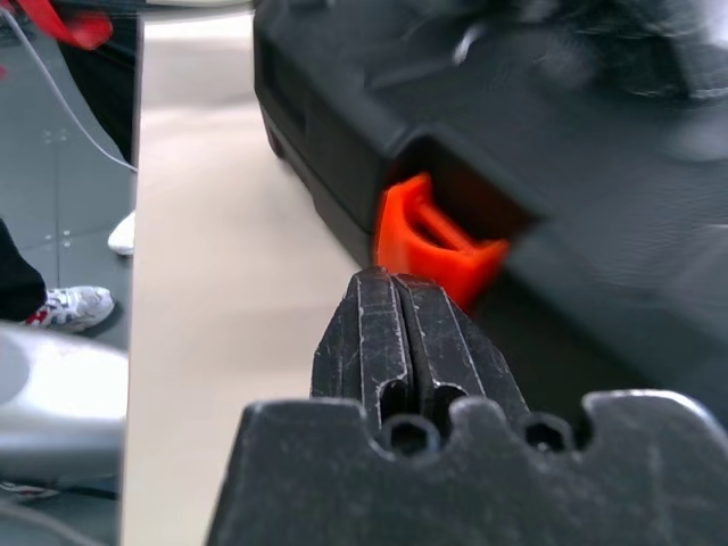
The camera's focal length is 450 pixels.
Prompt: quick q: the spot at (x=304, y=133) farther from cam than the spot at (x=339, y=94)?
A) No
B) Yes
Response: B

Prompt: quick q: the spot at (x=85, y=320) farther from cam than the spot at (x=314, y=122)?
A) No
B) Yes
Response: B

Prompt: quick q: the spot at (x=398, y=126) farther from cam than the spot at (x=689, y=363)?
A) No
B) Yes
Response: B

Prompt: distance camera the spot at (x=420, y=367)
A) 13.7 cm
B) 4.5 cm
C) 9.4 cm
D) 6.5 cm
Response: D

